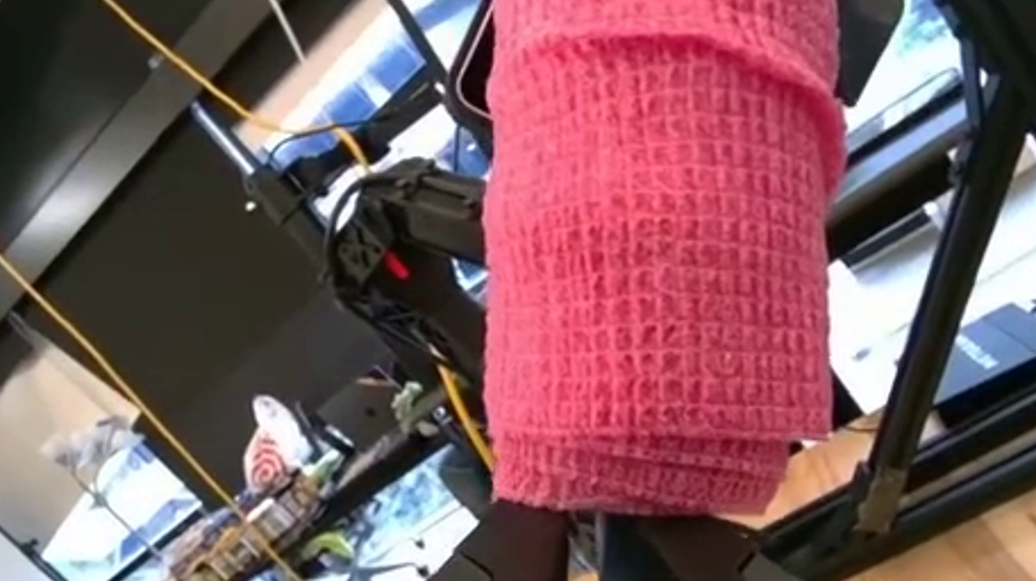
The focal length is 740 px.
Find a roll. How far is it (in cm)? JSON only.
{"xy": [659, 228], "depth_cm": 9.4}
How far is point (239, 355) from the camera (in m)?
3.593
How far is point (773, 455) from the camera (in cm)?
9.7
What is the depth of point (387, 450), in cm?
208.5
